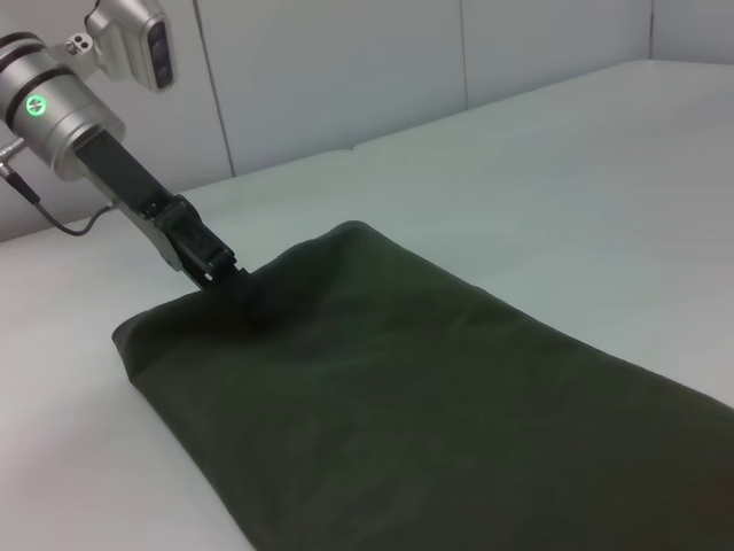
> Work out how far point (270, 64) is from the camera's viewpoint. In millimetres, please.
884
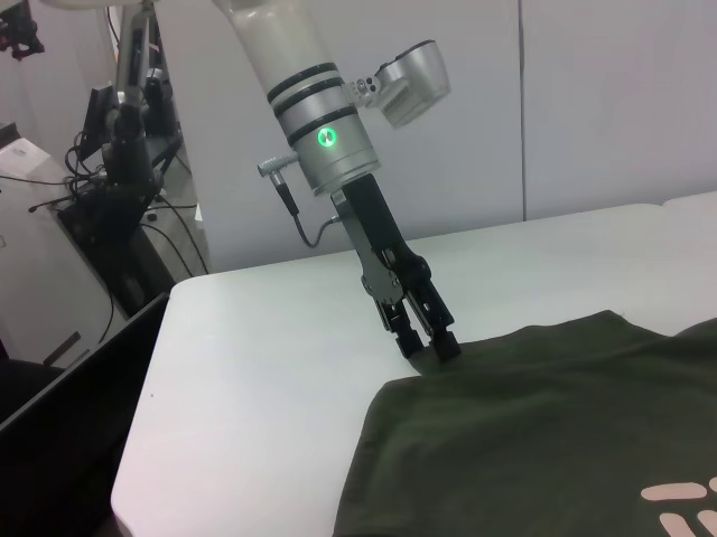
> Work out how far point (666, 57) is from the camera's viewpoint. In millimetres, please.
798
